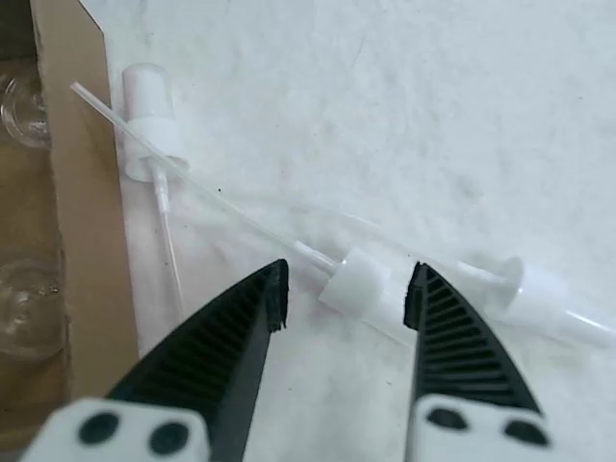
The distance between the lens and the box wall at (87, 173) is 6 inches.
The photo places the point at (48, 363) at a depth of 6 inches.
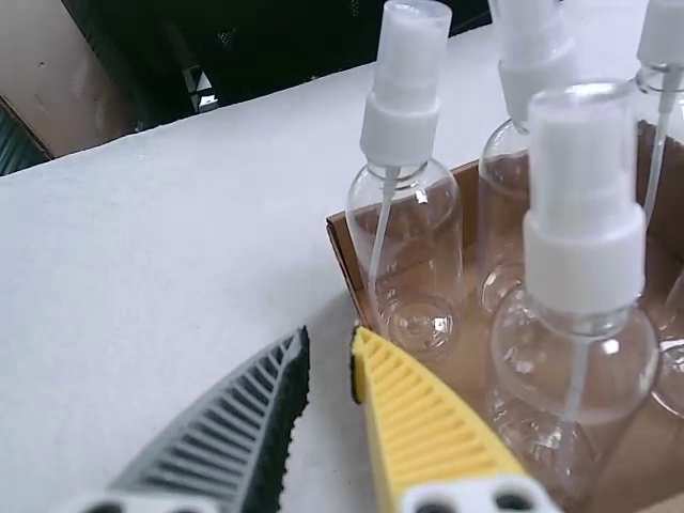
The distance between the lens and the capped bottles at (406, 214) is 6 inches.
The photo places the point at (470, 81) at a depth of 14 inches.
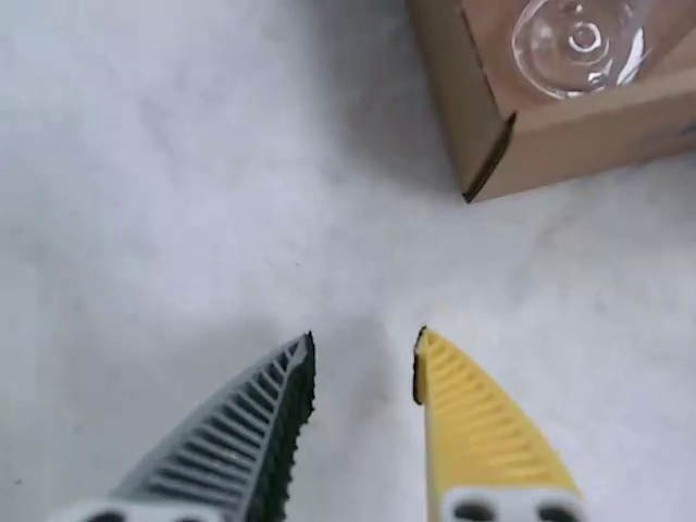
The distance between the lens and the point at (146, 185) is 7 inches.
The photo places the point at (678, 244) at a depth of 6 inches.
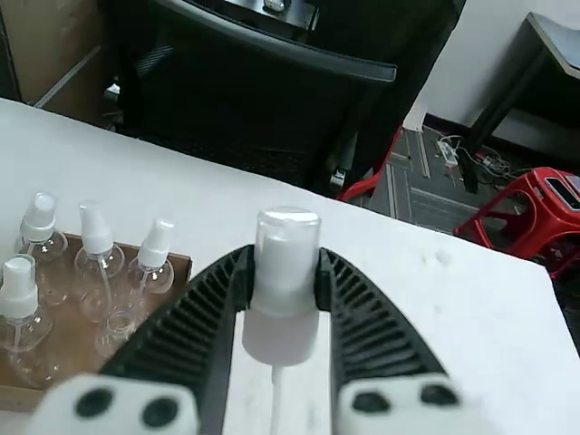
The distance between the lens and the point at (70, 62) is 46 inches.
The photo places the red stool at (534, 213) at a depth of 58 inches.
